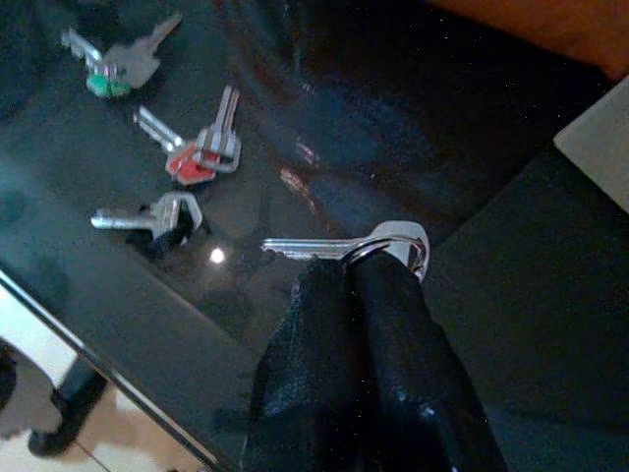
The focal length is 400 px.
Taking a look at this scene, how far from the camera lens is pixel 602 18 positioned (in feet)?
0.505

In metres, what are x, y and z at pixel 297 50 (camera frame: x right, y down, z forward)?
(-0.008, -0.088, 0.192)

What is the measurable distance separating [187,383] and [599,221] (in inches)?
7.02

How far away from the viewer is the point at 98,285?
0.153 metres

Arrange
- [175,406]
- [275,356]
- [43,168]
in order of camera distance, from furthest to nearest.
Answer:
[43,168] > [175,406] > [275,356]

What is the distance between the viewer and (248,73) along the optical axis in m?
0.186

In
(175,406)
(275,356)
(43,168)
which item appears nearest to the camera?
(275,356)

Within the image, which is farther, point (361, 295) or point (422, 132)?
point (422, 132)

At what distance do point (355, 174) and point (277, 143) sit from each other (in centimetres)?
3.7

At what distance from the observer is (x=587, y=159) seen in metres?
0.168

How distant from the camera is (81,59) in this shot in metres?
0.185

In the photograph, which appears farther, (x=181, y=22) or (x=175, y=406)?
(x=181, y=22)

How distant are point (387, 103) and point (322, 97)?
0.100 feet

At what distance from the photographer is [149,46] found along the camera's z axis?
18.6cm

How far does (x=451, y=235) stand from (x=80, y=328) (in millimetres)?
152

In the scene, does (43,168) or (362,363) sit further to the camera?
(43,168)

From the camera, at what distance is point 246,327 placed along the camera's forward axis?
0.148 meters

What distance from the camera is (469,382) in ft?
0.206

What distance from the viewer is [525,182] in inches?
6.80

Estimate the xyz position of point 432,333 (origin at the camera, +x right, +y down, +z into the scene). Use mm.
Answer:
(20, 17, 67)

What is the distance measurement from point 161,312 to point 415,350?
116mm

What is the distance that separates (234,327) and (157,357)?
3.0 cm

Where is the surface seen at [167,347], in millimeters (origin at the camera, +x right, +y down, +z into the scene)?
(-54, 43, 147)
